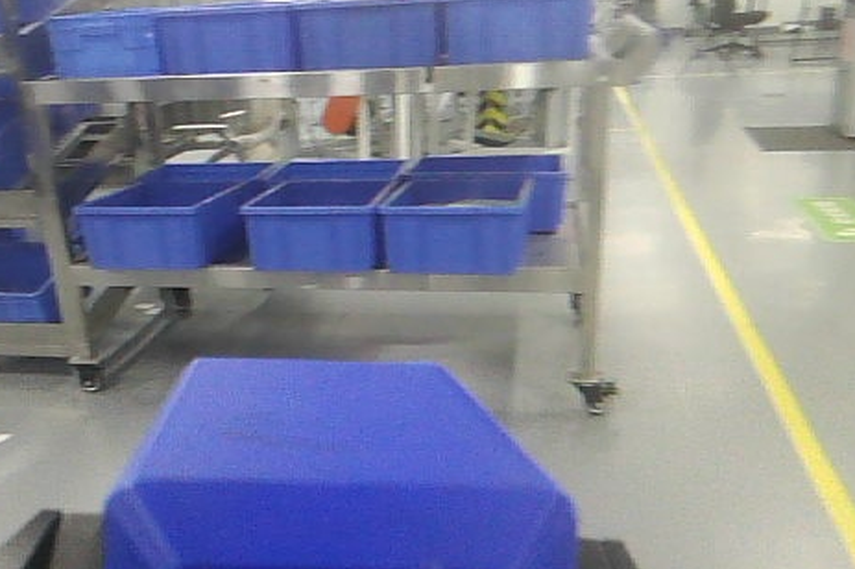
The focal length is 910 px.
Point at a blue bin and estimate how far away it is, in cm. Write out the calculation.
Pixel: (307, 224)
Endpoints: (246, 226), (377, 226)
Apparent span = 377 - 246 = 131 px
True span ~ 33.3 cm
Distance from the camera = focal length * true span / apparent span = 910 * 33.3 / 131 = 231.3 cm
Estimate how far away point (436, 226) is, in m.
2.173
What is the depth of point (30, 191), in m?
2.519
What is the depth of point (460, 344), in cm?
276.9
